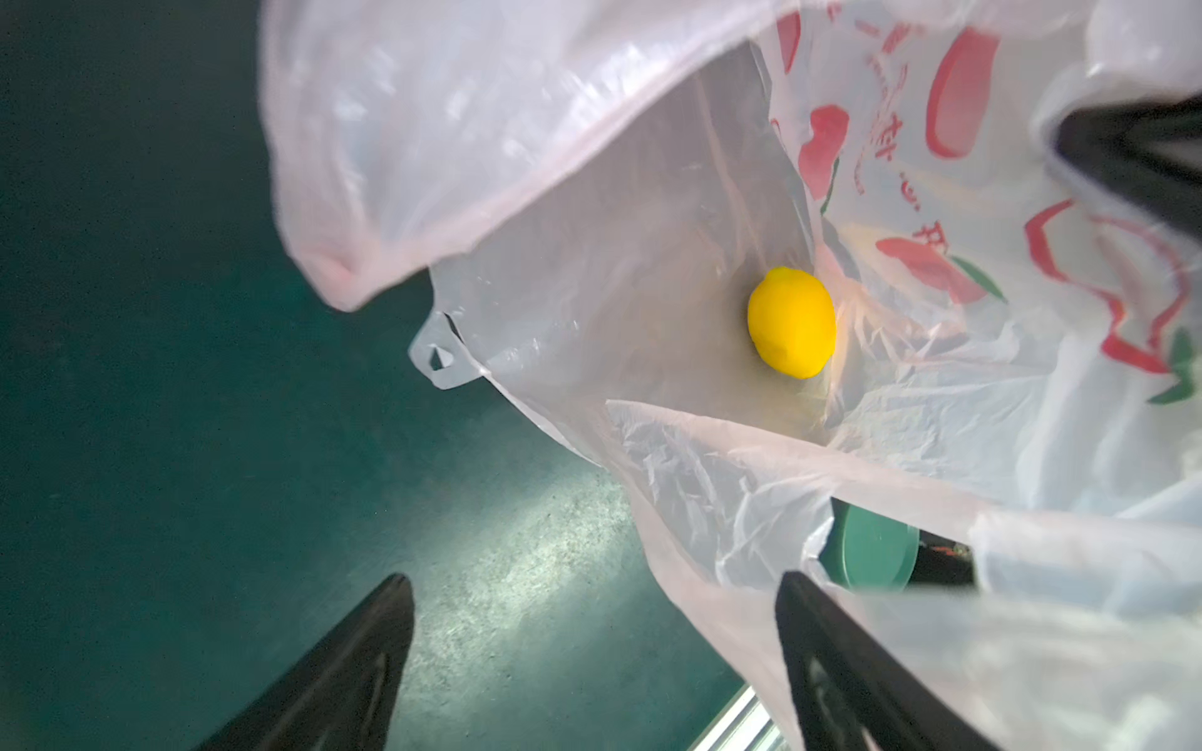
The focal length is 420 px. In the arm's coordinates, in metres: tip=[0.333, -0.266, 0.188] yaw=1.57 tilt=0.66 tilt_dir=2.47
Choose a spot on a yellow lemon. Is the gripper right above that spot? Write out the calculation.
Yellow lemon: pixel (791, 321)
Where the gripper would land: (464, 466)
Gap right in the picture: about 0.239 m
Gap up in the picture: about 0.091 m
Picture right, in the arm's axes = (cos(yaw), sin(yaw)) = (cos(1.57), sin(1.57)) = (0.001, 1.000)
Picture up, in the arm's axes = (-sin(yaw), cos(yaw)) = (-1.000, 0.001)
Move = gap right * picture right + gap up * picture up = 0.239 * (0.001, 1.000) + 0.091 * (-1.000, 0.001) = (-0.091, 0.239) m
New position = tip + move = (0.333, -0.266) + (-0.091, 0.239) = (0.242, -0.027) m
Distance to move = sqrt((-0.091)^2 + 0.239^2) = 0.256 m
Lined up (within 0.02 m)? 0.256 >= 0.02, so no
